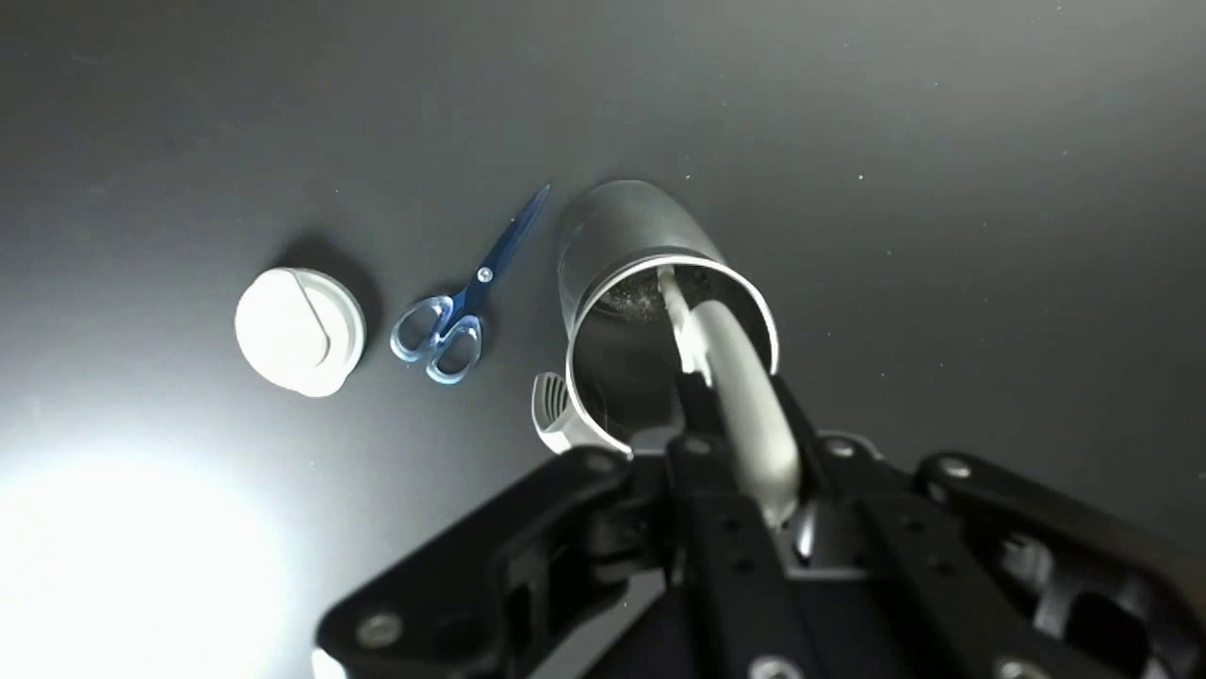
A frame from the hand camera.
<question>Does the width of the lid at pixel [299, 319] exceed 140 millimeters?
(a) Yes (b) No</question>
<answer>b</answer>
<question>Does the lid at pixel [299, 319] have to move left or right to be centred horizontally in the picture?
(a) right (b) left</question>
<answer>a</answer>
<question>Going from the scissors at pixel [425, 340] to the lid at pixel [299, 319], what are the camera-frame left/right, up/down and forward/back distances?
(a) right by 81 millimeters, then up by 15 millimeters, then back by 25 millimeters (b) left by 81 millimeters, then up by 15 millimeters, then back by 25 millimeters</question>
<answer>b</answer>
